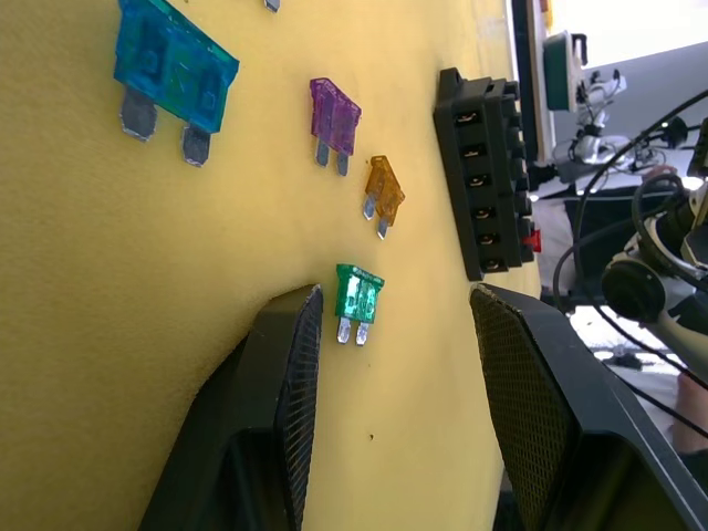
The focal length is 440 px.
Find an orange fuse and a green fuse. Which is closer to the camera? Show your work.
Orange fuse: pixel (383, 188), depth ≈ 13.7 cm
Green fuse: pixel (358, 297), depth ≈ 11.5 cm
Comparison: 11.5 < 13.7
Answer: green fuse
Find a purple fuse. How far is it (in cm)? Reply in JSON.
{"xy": [333, 116], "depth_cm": 11.1}
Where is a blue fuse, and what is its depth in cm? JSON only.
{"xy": [173, 69], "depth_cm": 6.8}
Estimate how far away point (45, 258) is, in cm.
5.4
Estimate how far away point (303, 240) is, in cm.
10.3
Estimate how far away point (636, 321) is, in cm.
42.6
